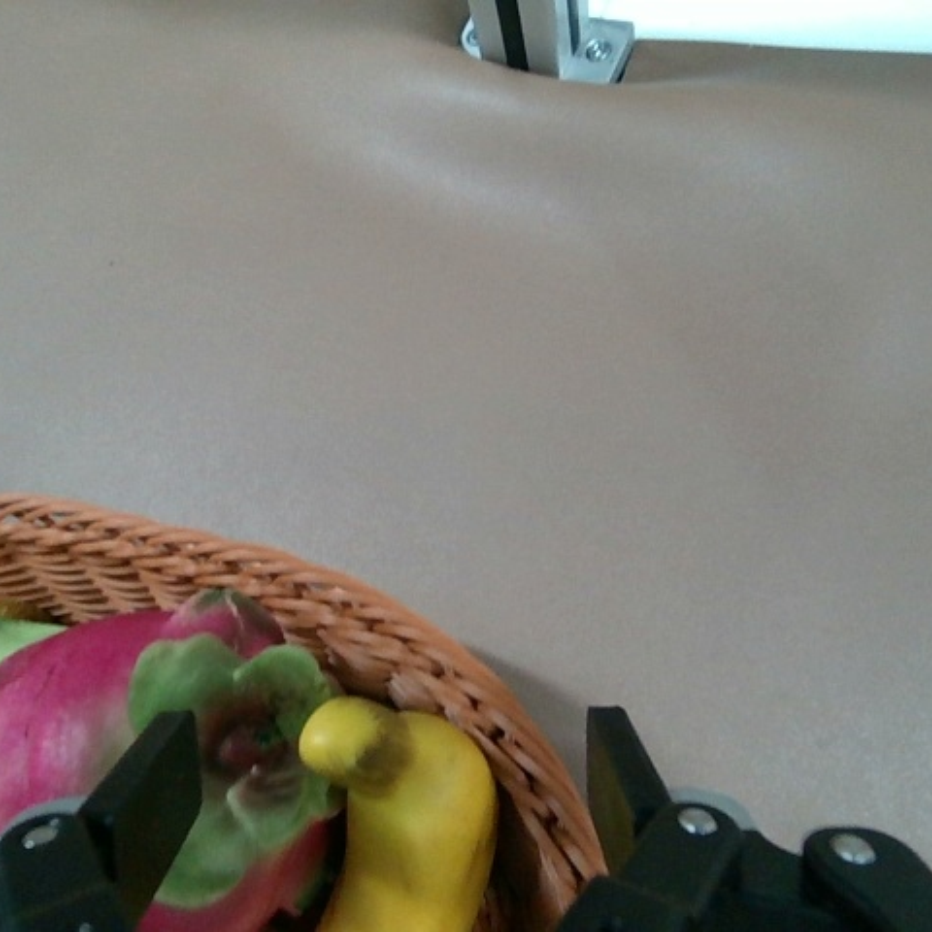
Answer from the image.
Calculate the gripper-frame translation, excluding approach, that aligns the gripper with the banana located at <414, 775>. [cm] Tell me briefly.
Roughly 0.4 cm to the right and 1.3 cm down.

Which way and how far, horizontally and vertically, to line the fingers up with the basket located at <82, 562> in cm? Tell me briefly.
Adjust 11.1 cm to the left and 1.7 cm up.

How far in the gripper's pointing direction does the basket located at <82, 562> lie beyond the fingertips in cm? Tell me briefly.
It's 9.4 cm.

Is the gripper going to be short of the banana located at <414, 775> even after moving 2.1 cm in the direction it points?
no

